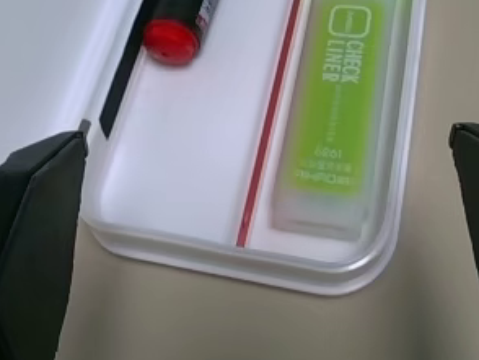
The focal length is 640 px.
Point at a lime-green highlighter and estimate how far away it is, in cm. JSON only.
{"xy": [325, 173], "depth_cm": 16.8}
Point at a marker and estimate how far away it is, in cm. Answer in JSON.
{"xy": [188, 2], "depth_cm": 20.0}
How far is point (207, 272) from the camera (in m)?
0.169
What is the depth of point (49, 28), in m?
0.185
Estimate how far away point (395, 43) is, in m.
0.195
